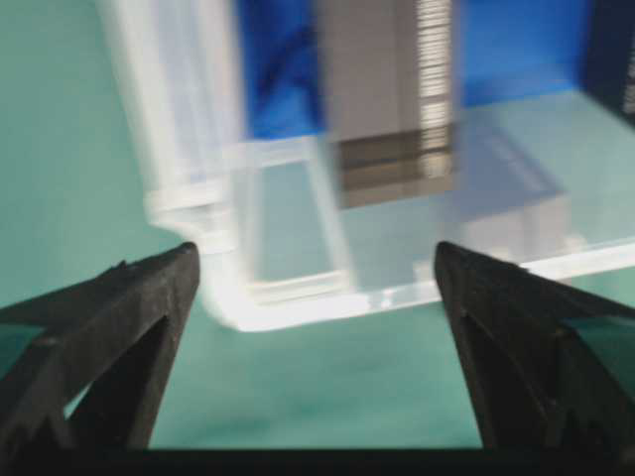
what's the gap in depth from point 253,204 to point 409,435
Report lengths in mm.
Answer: Approximately 220 millimetres.
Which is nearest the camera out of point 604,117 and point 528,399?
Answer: Point 528,399.
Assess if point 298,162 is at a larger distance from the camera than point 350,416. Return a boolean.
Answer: false
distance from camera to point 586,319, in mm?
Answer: It's 103 millimetres away.
